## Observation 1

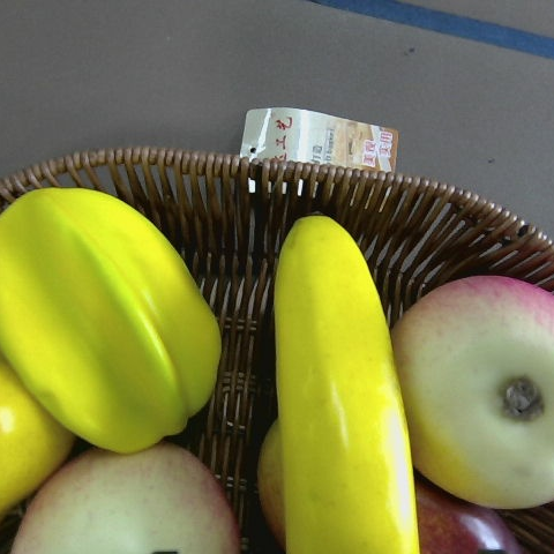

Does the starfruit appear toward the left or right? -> Left.
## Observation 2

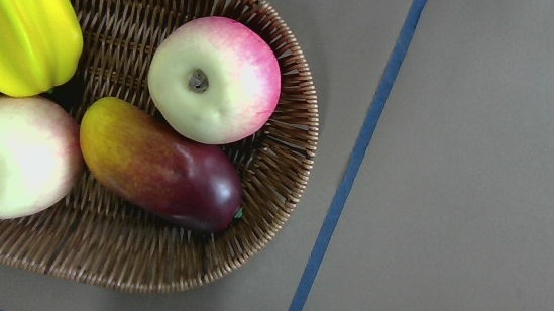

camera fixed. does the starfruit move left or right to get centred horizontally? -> Right.
